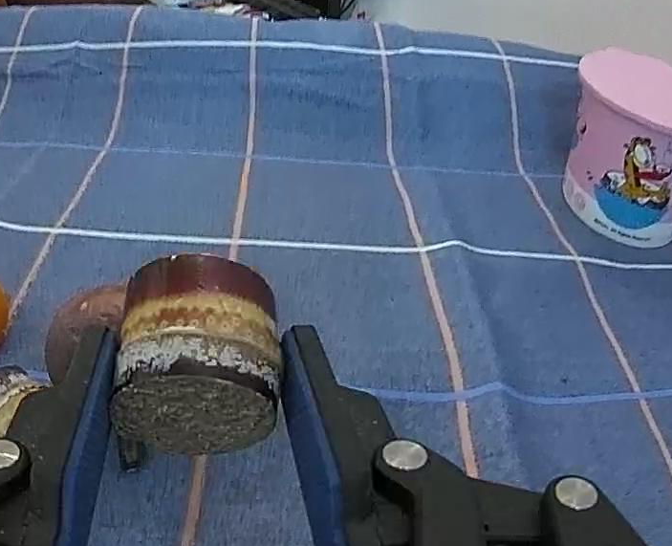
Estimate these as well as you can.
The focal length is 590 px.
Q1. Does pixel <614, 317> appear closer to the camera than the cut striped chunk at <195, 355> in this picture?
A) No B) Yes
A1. A) No

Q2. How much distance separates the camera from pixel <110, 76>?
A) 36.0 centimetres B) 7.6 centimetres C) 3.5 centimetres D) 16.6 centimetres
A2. A) 36.0 centimetres

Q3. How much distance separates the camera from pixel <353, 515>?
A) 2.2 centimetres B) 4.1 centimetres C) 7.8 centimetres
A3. C) 7.8 centimetres

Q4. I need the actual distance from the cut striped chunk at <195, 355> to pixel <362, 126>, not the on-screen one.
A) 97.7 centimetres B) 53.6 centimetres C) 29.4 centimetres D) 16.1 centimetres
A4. C) 29.4 centimetres

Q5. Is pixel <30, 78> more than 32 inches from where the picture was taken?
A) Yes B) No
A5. B) No

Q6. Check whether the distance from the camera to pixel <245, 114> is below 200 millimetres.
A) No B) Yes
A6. A) No

